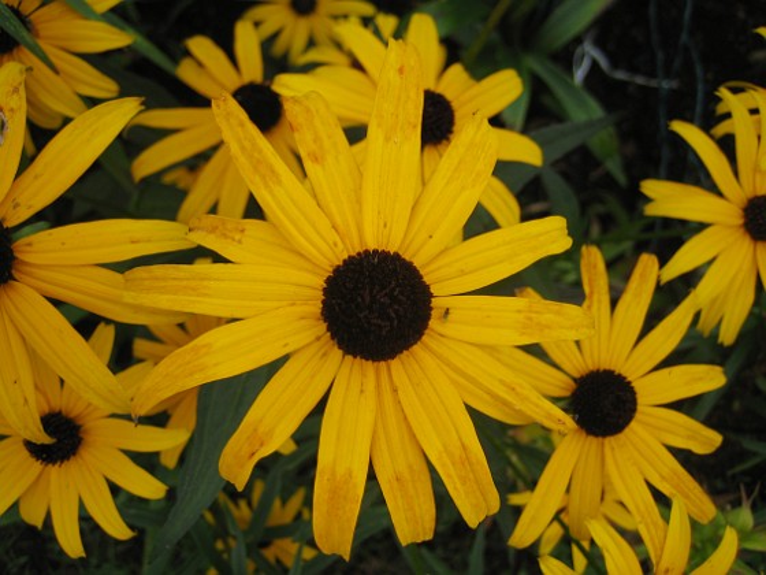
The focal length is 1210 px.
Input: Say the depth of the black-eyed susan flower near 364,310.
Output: The camera is 7.2 in from the black-eyed susan flower near 364,310.
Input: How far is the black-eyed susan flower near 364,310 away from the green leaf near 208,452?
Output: ~1.6 in
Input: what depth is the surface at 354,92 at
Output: Roughly 9.4 in from the viewpoint.
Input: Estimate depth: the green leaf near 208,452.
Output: That's 7.9 in.
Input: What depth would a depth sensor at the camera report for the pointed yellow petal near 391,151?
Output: It's about 7.5 in away.
